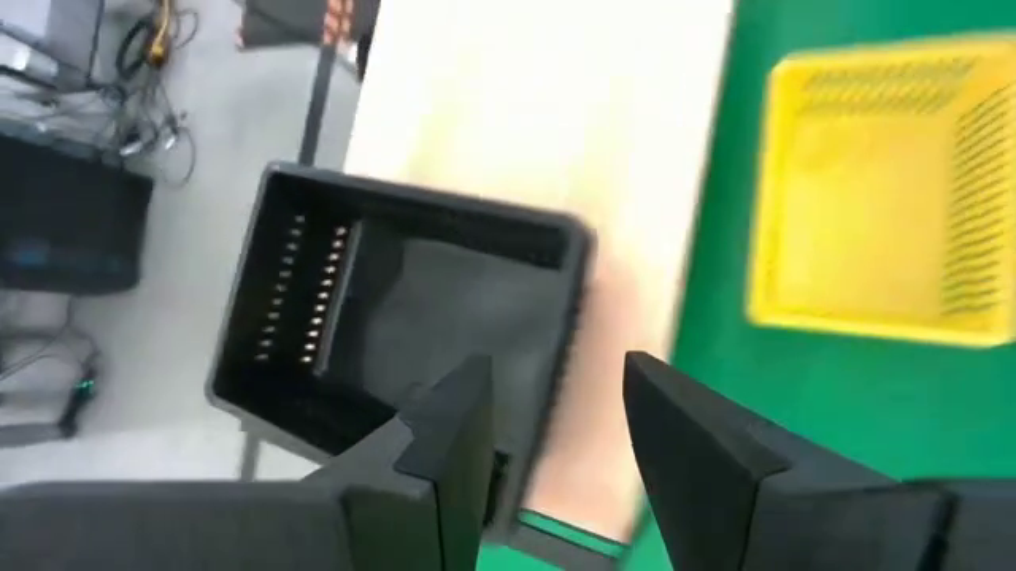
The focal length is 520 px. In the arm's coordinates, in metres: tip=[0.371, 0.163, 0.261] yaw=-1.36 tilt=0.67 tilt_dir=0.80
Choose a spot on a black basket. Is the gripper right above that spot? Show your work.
Black basket: at (397, 318)
Going straight down, the gripper lands at: (654, 385)
Gap right in the image ≈ -0.135 m
Gap up in the image ≈ 0.037 m
Image right, in the arm's axes = (cos(yaw), sin(yaw)) = (cos(-1.36), sin(-1.36)) = (0.209, -0.978)
Image up, in the arm's axes = (-sin(yaw), cos(yaw)) = (0.978, 0.209)
Move = gap right × image right + gap up × image up = -0.135 × (0.209, -0.978) + 0.037 × (0.978, 0.209) = (0.008, 0.140) m
Goal = tip + move = (0.371, 0.163) + (0.008, 0.140) = (0.379, 0.303) m
Distance to move = √(0.008² + 0.140²) = 0.140 m
Lined up (within 0.02 m)? 0.140 ≥ 0.02, so no
